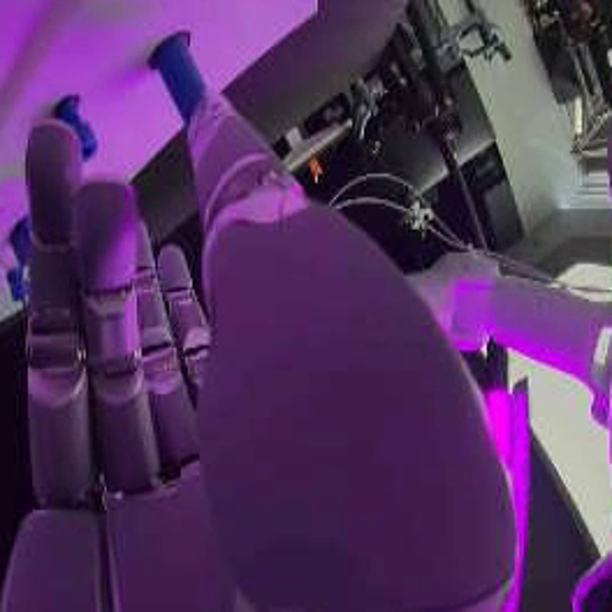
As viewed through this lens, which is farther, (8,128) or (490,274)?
(490,274)

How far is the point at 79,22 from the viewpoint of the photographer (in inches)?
2.46

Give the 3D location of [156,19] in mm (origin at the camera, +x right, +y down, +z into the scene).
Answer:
(-55, -88, 89)

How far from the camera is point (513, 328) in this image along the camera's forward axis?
41.7 cm

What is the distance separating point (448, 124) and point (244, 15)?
523mm

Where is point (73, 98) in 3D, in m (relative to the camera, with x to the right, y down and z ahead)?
(-0.089, -0.064, 0.087)

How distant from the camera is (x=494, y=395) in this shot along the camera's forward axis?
53.5 centimetres

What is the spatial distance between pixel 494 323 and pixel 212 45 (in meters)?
0.475

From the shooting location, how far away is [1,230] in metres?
0.114

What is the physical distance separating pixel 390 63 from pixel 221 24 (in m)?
0.508

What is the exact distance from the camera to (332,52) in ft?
0.997

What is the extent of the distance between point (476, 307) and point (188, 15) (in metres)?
0.474

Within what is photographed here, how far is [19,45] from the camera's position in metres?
0.051

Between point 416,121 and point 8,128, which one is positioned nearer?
point 8,128

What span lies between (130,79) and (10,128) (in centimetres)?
5.7

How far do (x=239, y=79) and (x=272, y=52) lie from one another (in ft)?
0.102

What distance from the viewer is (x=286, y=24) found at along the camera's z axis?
174 mm

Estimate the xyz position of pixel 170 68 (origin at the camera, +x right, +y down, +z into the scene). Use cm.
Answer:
(-5.5, -7.9, 10.5)

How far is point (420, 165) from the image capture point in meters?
1.444

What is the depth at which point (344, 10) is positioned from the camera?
0.218 m
